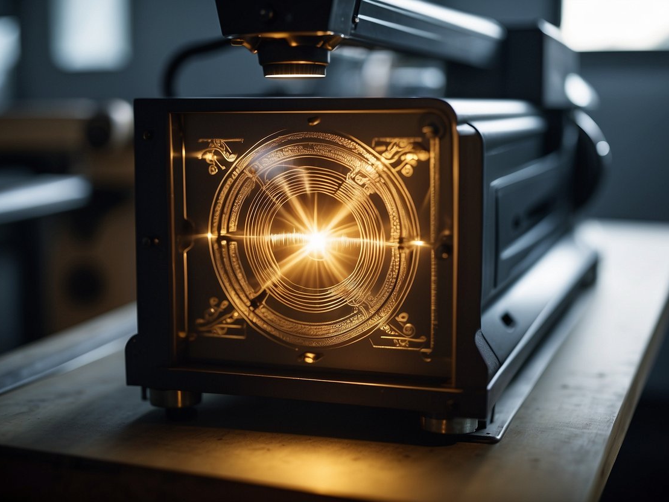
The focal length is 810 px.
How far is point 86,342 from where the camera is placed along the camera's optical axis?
0.97 metres

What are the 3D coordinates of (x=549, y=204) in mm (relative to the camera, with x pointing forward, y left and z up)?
(1141, -301, 66)

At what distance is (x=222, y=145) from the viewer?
678 mm

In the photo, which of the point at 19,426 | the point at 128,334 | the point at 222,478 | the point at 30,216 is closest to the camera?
the point at 222,478

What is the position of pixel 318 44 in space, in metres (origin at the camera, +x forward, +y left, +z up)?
(0.64, 0.01, 0.16)

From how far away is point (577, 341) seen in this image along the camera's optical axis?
97 cm

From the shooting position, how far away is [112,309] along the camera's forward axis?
6.88 ft

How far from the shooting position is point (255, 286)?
2.24 ft

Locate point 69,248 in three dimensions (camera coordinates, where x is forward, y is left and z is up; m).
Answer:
(2.16, 0.70, 0.01)

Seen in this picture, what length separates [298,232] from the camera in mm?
665

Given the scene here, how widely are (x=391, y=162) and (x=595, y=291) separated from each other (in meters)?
0.72

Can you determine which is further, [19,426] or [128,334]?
[128,334]

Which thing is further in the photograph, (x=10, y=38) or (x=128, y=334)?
(x=10, y=38)

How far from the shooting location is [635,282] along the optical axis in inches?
51.2

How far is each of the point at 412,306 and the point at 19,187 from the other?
4.84 ft

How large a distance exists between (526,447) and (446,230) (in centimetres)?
18

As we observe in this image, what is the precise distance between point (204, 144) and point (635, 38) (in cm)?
210

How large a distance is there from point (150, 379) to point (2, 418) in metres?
0.14

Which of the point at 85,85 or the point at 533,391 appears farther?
the point at 85,85

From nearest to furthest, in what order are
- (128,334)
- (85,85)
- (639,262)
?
(128,334), (639,262), (85,85)

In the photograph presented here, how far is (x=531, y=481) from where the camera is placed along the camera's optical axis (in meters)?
0.58

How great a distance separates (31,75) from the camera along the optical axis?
3.63 meters

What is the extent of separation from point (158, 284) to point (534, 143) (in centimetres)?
55
